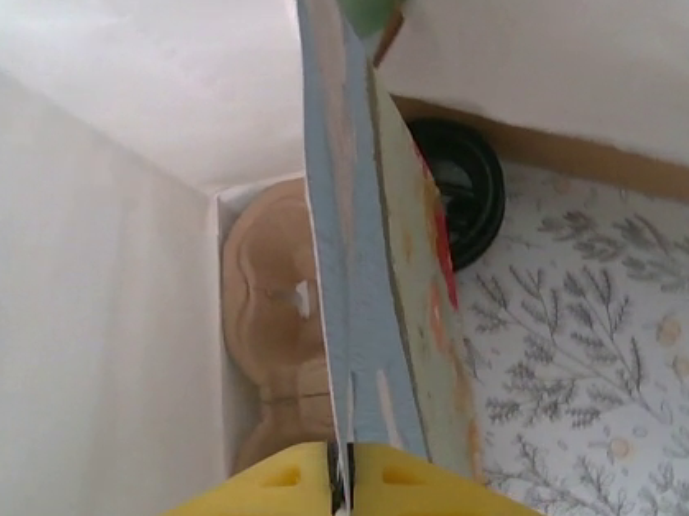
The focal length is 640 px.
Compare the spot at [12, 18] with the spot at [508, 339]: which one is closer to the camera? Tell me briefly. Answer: The spot at [12, 18] is closer.
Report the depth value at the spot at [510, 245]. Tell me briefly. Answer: Roughly 14.8 in.
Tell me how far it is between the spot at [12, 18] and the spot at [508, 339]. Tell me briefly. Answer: Looks like 11.3 in.
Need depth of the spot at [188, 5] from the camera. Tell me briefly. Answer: 7.0 in, roughly.
